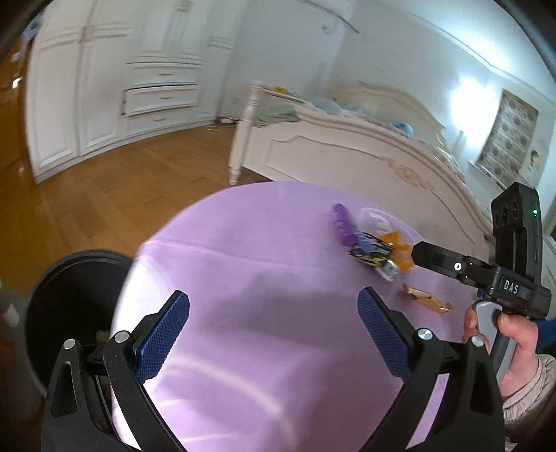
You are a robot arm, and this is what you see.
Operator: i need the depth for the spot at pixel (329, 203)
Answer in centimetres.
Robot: About 37.5 centimetres.
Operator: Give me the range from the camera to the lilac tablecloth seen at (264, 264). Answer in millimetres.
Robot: The lilac tablecloth seen at (264, 264) sits about 231 millimetres away.
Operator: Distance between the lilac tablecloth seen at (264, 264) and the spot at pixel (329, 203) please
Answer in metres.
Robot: Just about 0.201 metres.
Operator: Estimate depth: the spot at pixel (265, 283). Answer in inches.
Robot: Roughly 8.3 inches.
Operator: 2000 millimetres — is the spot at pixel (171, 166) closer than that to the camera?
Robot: yep
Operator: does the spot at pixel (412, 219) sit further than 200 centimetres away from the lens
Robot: nope
